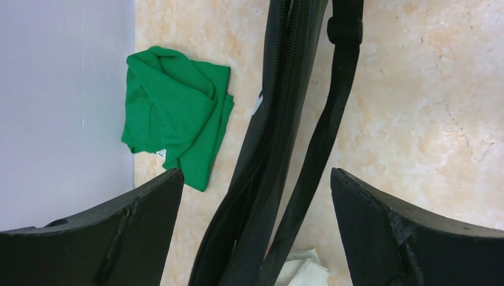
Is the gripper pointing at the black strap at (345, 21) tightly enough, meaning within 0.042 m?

no

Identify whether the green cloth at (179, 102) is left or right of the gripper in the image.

left

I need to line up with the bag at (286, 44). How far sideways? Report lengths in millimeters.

right 17 mm

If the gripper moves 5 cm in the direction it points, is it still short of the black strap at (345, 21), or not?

yes

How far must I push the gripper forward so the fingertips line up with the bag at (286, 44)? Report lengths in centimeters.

6 cm

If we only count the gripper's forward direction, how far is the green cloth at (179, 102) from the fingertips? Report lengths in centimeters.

24 cm

